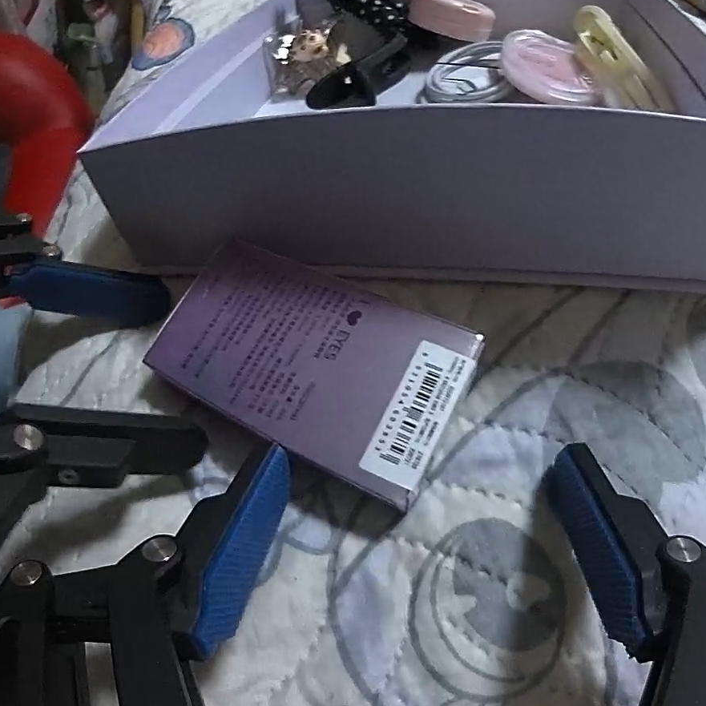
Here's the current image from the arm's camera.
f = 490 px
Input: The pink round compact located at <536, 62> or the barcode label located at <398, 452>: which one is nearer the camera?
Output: the barcode label
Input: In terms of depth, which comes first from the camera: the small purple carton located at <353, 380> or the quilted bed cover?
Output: the quilted bed cover
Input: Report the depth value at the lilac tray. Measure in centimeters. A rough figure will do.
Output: approx. 13 cm
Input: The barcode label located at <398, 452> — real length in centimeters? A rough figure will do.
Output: approx. 4 cm
